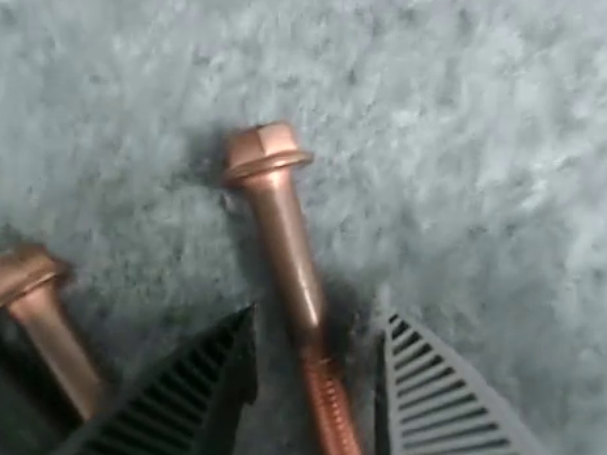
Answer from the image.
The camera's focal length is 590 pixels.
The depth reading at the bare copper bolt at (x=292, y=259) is 119mm.
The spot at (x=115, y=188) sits 126mm from the camera.
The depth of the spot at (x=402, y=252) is 129mm.
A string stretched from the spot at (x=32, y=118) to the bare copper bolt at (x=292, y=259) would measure 65mm.
